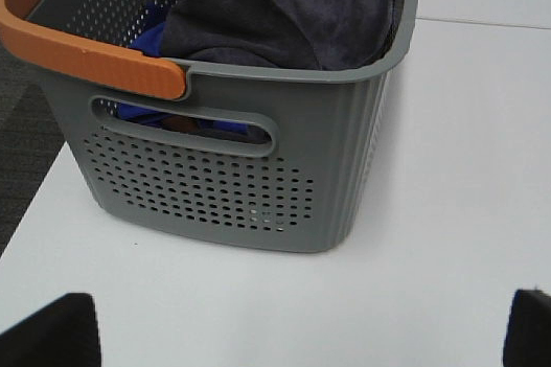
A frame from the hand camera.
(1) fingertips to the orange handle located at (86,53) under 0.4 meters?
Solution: Yes
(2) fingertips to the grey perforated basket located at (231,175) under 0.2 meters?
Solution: No
